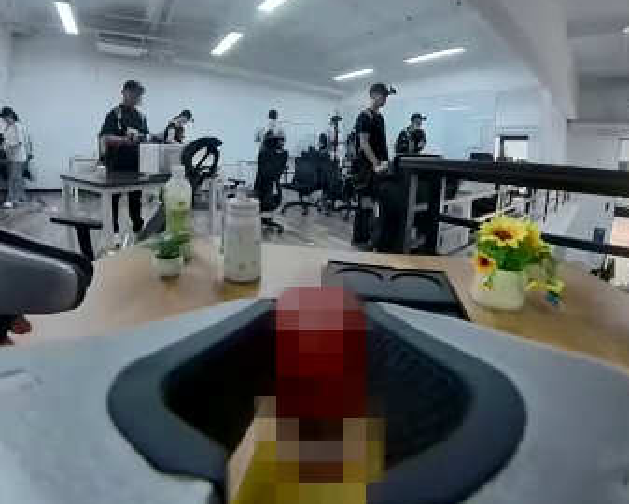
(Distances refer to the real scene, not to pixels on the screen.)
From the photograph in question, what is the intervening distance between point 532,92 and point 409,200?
186.03 inches

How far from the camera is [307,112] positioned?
565.4cm

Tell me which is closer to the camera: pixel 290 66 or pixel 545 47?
pixel 545 47

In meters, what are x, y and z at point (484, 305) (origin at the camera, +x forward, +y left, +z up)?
(0.489, -0.307, -0.111)

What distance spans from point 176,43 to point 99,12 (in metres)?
1.57

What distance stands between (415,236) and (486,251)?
0.98 metres

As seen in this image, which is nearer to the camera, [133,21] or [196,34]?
[133,21]

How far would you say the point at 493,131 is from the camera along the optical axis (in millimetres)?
4161

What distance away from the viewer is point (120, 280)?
0.52 metres

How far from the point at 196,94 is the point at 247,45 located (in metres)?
1.55

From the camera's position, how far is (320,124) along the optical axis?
587.4 cm

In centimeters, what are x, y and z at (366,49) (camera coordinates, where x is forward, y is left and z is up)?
(510.6, -118.1, 443.2)

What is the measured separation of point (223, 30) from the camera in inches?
169.97

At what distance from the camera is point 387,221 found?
1740mm

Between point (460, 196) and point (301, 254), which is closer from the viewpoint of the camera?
point (301, 254)

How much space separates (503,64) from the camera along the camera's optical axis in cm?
369.5

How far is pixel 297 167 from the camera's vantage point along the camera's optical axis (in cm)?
434.8

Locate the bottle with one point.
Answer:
[320, 370]
